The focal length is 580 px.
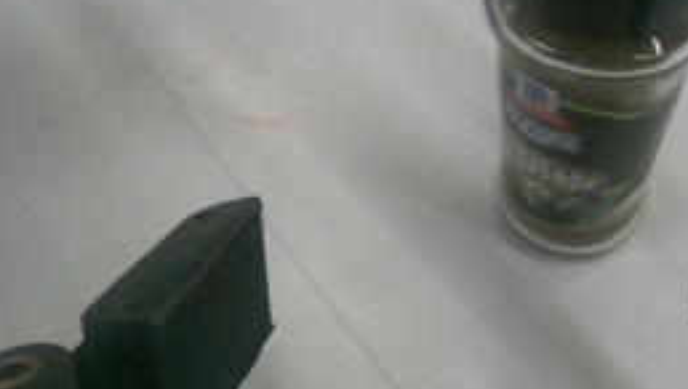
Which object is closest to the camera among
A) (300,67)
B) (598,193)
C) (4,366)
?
(4,366)

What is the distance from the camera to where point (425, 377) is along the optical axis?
5.72 inches

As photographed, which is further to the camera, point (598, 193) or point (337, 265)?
point (337, 265)

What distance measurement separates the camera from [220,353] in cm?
7.9

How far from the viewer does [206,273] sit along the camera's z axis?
7.6cm

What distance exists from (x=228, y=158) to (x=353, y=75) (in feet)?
0.167

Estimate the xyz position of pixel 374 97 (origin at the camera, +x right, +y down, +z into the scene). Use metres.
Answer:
(0.011, -0.033, 0.197)

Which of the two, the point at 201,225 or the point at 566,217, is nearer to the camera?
the point at 201,225

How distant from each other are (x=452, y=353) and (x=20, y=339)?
0.125m

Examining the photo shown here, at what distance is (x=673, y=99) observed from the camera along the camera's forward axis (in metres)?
0.103

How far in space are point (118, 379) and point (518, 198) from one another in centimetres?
10.3

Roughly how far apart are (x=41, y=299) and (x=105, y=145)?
56 mm

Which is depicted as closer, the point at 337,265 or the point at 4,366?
the point at 4,366

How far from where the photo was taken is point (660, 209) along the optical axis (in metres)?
0.151

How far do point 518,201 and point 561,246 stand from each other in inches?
0.69

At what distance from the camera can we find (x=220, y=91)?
0.706ft

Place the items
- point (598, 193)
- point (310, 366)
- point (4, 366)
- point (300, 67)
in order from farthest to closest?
point (300, 67) → point (310, 366) → point (598, 193) → point (4, 366)

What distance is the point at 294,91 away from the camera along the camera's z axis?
0.207 metres

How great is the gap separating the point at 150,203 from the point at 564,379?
5.37 inches

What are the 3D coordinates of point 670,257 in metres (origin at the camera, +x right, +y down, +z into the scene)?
(0.087, 0.017, 0.143)

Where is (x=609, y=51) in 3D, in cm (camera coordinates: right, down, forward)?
(4.2, -2.3, 8.7)

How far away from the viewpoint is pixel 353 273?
0.166m

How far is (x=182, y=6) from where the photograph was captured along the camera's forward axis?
246 mm
